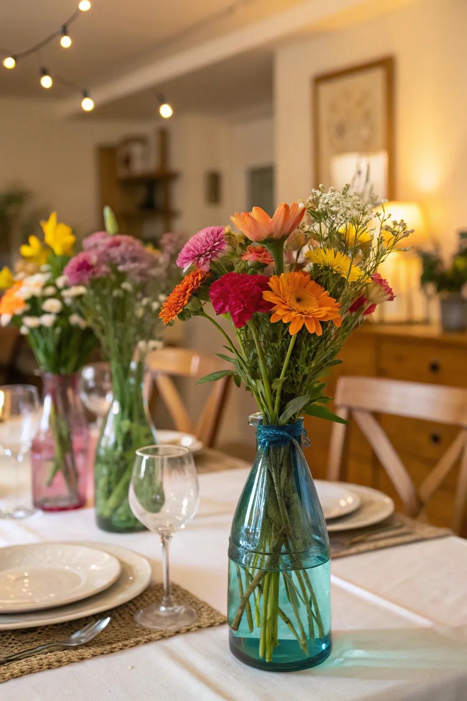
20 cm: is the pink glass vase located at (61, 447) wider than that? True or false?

false

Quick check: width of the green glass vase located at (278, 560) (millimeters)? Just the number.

101

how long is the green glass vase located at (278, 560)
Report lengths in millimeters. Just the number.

247

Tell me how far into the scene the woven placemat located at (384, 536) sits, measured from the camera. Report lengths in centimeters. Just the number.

159.5

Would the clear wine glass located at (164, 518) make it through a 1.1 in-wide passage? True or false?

false

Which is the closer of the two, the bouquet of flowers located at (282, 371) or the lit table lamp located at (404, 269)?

bouquet of flowers

